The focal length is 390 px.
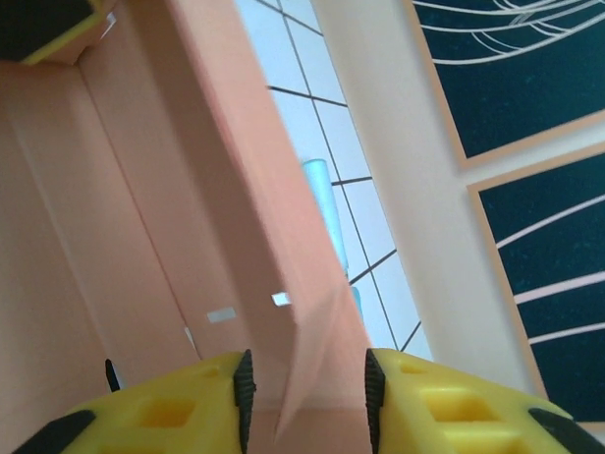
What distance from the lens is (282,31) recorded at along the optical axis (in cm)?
41.5

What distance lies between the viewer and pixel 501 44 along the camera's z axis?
1.476 feet

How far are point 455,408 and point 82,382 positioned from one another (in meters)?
0.153

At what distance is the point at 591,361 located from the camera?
0.455 metres

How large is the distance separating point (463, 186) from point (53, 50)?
45.9 centimetres

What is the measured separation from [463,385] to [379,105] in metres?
0.501

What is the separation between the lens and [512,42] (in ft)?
1.459

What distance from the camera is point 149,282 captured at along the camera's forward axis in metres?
0.198

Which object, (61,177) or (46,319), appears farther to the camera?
(61,177)

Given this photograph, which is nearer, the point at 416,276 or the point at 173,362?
the point at 173,362

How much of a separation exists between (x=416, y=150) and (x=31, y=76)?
43.6cm

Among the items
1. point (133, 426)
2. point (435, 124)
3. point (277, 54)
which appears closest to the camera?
point (133, 426)

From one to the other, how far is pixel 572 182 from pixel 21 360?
0.515m

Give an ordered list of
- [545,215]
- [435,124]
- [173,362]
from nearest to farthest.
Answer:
[173,362] < [545,215] < [435,124]

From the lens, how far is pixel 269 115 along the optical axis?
5.25 inches

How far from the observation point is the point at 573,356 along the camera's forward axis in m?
0.463

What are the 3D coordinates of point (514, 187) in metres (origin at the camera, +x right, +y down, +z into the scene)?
(0.255, -0.048, 0.466)

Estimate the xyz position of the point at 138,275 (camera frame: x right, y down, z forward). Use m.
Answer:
(-0.083, 0.025, 0.195)

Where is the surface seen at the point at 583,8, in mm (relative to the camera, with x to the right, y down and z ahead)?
(297, -231, 409)

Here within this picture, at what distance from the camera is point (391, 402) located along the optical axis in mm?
72

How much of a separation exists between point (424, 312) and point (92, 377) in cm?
44.0

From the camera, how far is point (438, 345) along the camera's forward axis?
521mm

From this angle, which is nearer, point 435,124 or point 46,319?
point 46,319
